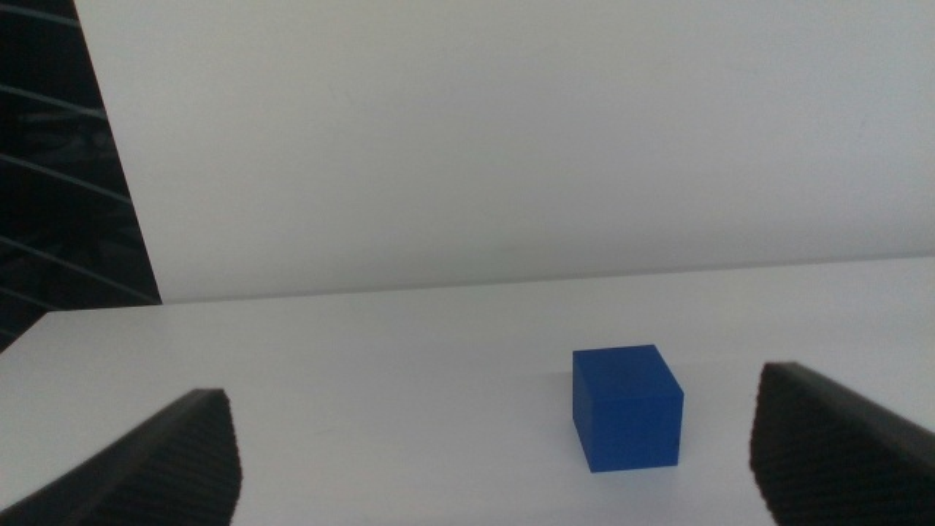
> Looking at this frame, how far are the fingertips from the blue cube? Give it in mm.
253 millimetres
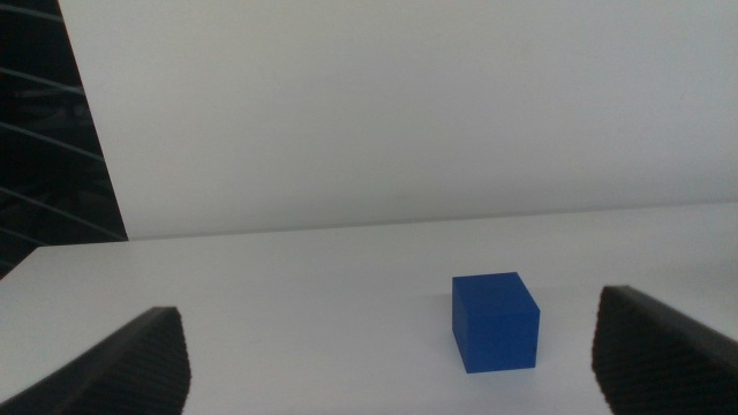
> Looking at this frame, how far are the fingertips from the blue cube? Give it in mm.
254 millimetres
